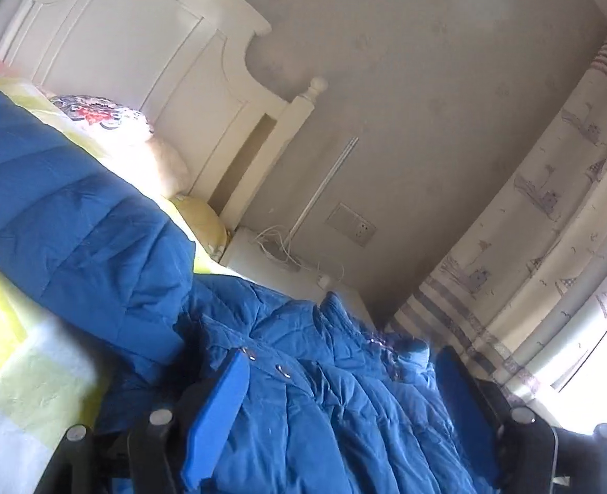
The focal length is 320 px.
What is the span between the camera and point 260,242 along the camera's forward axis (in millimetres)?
1058

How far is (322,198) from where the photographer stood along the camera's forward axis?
1114 mm

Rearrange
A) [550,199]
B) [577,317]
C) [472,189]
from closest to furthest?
[577,317], [550,199], [472,189]

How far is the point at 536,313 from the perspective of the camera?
640mm

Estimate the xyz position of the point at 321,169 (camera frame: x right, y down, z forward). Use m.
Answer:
(0.059, -0.264, 1.078)

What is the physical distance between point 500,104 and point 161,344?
1343 mm

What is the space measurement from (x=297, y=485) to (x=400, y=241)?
110.9 cm

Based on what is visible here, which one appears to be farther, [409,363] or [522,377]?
[522,377]

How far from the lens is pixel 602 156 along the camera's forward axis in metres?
0.669

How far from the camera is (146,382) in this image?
0.158 m

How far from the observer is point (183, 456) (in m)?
0.061

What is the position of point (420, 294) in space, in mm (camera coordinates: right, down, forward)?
(374, 152, 976)

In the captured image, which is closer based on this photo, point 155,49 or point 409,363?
point 409,363

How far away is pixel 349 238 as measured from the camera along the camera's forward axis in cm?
116.8

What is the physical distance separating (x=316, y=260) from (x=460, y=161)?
66.6cm

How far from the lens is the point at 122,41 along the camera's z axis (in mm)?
842

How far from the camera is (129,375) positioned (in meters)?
0.158

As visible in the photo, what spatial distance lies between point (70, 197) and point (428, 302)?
3.144 feet

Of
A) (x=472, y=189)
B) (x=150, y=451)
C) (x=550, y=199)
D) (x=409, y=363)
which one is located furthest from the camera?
(x=472, y=189)

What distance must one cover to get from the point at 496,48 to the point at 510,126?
1.104 ft

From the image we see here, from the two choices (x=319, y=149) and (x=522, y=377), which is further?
(x=319, y=149)

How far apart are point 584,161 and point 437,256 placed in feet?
2.302

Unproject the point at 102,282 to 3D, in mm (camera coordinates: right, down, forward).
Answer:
(-131, 20, 178)
